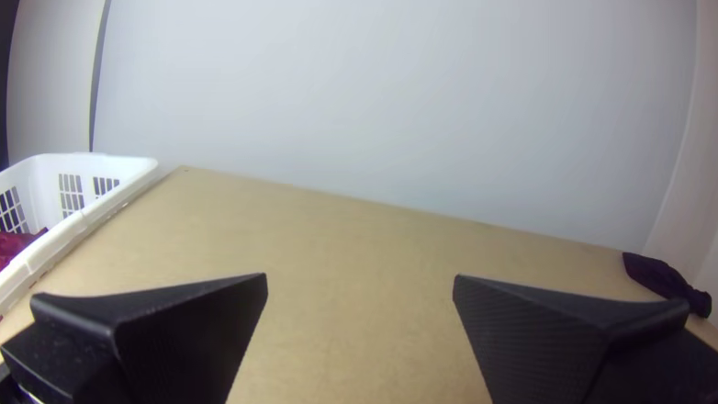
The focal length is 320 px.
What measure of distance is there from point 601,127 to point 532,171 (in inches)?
10.73

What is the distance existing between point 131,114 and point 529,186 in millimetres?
1006

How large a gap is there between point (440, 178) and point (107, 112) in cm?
84.9

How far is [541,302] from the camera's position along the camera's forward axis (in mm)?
61

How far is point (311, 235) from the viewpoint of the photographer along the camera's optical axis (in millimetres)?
409

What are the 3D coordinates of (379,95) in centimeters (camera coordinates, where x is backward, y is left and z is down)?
(-62.8, -4.3, -22.1)

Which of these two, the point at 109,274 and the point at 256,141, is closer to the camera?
the point at 109,274

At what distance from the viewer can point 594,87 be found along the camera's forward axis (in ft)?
2.061

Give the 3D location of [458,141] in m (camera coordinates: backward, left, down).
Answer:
(-0.671, -0.221, -0.134)

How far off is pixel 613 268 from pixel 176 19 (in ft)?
3.750

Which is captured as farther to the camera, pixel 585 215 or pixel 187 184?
pixel 585 215

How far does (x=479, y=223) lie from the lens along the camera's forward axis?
595mm

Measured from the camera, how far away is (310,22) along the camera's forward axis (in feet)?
1.863

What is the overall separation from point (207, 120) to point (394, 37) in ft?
1.435

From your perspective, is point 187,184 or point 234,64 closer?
point 187,184

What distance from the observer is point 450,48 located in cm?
59.7

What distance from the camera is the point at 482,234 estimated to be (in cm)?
54.4

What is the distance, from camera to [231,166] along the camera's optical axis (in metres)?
0.665

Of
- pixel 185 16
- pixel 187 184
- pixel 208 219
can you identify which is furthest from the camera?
pixel 185 16

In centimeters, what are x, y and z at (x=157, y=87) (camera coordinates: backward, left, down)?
(-59.0, 46.5, -26.4)

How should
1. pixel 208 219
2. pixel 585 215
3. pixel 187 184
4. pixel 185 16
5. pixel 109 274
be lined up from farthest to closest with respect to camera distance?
pixel 585 215
pixel 185 16
pixel 187 184
pixel 208 219
pixel 109 274

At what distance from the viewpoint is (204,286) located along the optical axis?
7.4cm

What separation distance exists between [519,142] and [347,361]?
0.651 metres
